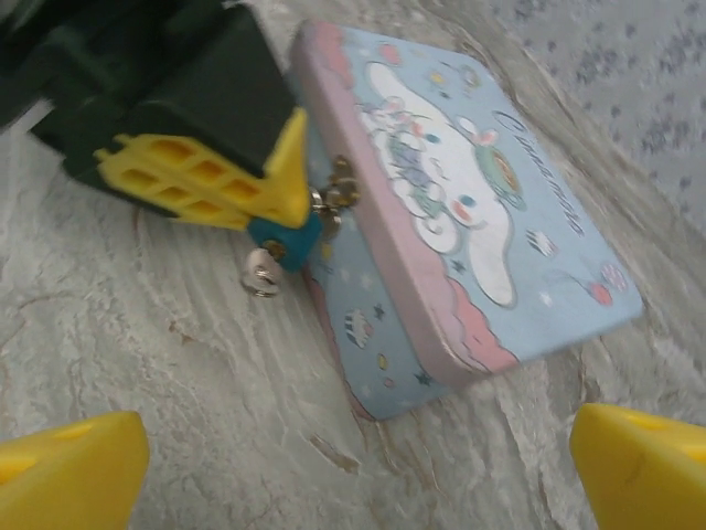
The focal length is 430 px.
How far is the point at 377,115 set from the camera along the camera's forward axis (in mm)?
182

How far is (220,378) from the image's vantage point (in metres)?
0.173

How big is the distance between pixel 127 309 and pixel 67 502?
0.365 ft

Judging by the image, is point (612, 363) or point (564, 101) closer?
point (612, 363)

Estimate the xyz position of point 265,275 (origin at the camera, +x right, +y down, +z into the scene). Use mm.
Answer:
(-31, 4, 147)

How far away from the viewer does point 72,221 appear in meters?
0.179

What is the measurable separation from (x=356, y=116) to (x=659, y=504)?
15.3 cm

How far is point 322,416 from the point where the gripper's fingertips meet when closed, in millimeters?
96

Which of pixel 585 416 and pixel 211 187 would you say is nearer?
pixel 585 416

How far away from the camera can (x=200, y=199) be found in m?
0.140

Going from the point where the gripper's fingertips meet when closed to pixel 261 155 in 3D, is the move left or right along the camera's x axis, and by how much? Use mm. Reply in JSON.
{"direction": "left", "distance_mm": 28}

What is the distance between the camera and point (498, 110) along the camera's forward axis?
0.232 meters

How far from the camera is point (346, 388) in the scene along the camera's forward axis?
19.6cm

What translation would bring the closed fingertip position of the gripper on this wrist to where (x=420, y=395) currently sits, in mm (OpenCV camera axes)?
(24, 14, 68)

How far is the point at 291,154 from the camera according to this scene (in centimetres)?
13.9

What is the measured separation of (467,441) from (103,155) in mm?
193

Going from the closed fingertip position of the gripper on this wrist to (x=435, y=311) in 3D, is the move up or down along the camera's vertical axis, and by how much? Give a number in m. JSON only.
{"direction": "up", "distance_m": 0.020}

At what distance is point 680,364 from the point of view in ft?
1.066

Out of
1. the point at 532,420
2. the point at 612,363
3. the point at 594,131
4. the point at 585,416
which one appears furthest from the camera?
the point at 594,131

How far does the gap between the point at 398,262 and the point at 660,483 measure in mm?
97

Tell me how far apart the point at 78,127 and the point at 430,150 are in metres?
0.129

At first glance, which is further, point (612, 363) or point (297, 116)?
point (612, 363)

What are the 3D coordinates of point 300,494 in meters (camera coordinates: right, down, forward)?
(-0.021, 0.088, 0.164)

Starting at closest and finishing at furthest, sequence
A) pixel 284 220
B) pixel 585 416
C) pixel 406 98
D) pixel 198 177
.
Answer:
pixel 585 416 < pixel 198 177 < pixel 284 220 < pixel 406 98

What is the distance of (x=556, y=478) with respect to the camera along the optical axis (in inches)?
8.68

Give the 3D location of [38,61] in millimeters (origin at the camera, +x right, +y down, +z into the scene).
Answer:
(-68, -43, 91)
